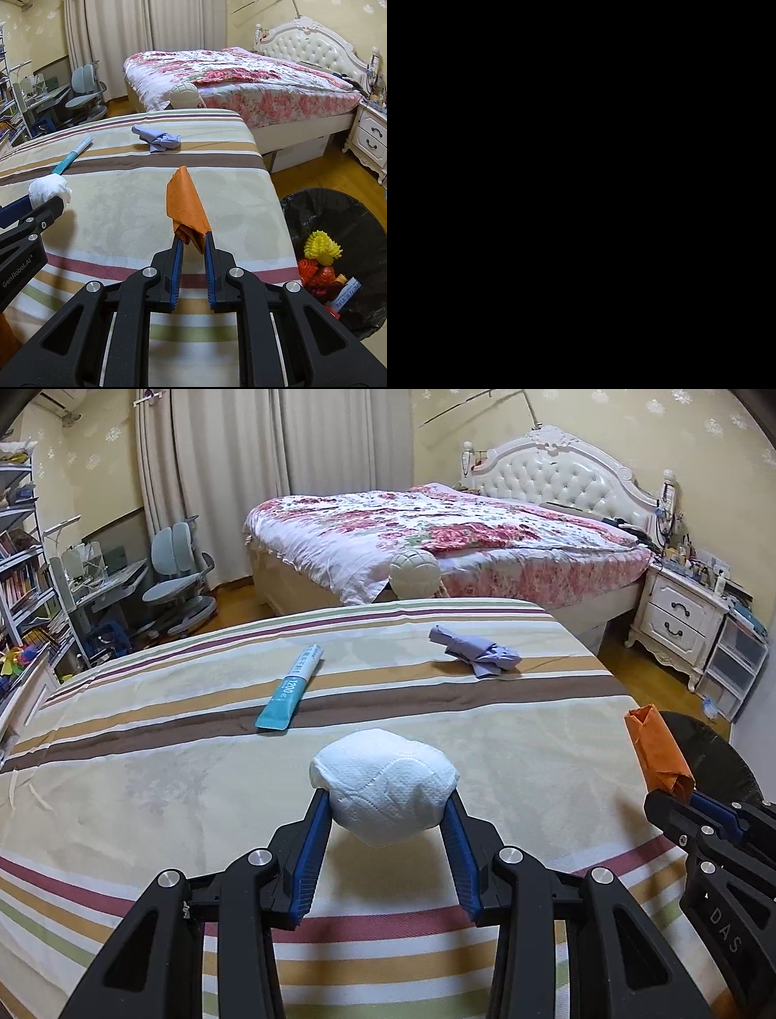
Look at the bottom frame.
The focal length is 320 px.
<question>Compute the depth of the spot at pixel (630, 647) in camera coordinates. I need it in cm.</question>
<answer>Approximately 148.0 centimeters</answer>
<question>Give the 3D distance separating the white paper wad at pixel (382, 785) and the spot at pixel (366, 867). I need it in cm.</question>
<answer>Approximately 5.4 centimeters</answer>
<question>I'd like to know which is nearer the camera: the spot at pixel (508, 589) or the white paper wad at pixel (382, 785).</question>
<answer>The white paper wad at pixel (382, 785)</answer>
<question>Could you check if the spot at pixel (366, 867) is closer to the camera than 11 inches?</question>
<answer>Yes</answer>
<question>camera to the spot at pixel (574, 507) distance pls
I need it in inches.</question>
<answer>Approximately 64.5 inches</answer>
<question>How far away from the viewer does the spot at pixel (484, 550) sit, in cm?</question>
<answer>Approximately 64.5 centimeters</answer>
